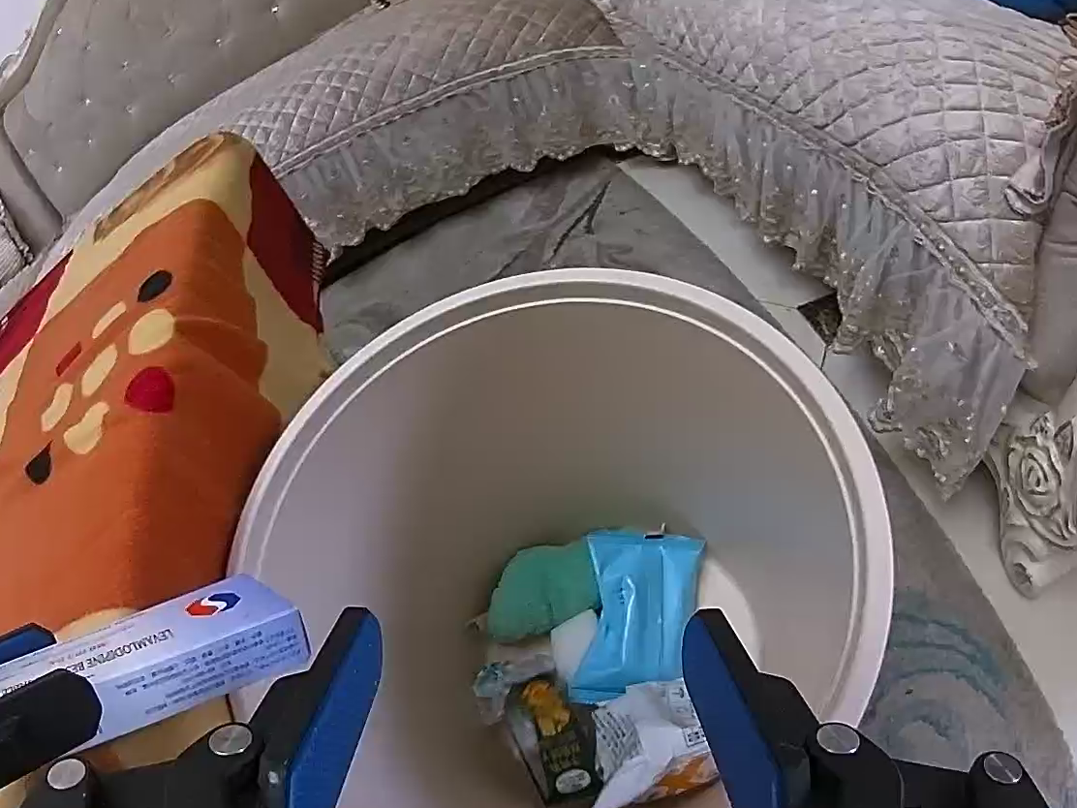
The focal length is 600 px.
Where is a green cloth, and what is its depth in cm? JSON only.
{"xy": [538, 592], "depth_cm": 41.7}
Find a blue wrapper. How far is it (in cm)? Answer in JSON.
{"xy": [634, 606], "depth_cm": 38.8}
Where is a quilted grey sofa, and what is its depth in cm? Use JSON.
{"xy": [809, 35], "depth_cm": 43.5}
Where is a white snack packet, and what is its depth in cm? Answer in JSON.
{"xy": [644, 742], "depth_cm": 28.9}
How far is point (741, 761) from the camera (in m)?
0.078
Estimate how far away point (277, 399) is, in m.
0.319
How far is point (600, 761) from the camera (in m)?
0.325
